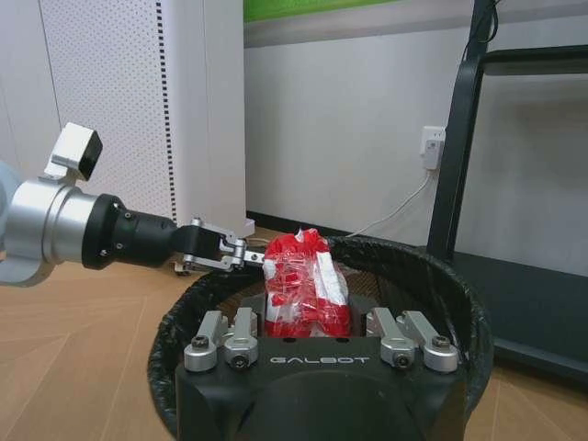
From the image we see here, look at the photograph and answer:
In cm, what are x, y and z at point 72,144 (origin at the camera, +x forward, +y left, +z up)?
(30.9, 18.9, 6.8)

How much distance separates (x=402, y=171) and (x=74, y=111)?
103.0cm

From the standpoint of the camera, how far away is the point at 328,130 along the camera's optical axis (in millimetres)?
1220

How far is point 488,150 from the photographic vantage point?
0.972 m

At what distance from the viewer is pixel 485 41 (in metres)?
0.796

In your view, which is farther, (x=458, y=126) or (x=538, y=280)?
(x=538, y=280)

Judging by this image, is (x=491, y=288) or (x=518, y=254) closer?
(x=491, y=288)

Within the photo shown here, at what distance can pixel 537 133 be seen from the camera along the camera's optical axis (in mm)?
903

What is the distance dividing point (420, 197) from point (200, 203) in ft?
2.159

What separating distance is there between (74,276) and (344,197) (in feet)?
2.872

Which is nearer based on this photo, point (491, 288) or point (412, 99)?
point (491, 288)

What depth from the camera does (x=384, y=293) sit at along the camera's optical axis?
343 mm

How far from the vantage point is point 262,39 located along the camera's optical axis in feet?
4.179

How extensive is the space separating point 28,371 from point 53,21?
0.964 metres

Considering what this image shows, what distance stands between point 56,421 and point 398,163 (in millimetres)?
1027

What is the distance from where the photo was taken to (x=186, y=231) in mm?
306

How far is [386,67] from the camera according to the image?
106.7cm

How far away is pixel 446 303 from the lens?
28.2cm

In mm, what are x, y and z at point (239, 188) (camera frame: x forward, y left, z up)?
(1139, 161, 109)

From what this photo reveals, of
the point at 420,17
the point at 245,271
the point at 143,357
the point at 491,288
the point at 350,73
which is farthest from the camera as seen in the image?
the point at 350,73

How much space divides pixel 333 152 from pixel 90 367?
921 mm

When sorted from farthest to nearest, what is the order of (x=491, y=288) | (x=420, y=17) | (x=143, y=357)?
(x=420, y=17)
(x=491, y=288)
(x=143, y=357)

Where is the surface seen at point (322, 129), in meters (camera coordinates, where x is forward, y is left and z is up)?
(1.232, -0.109, 0.323)
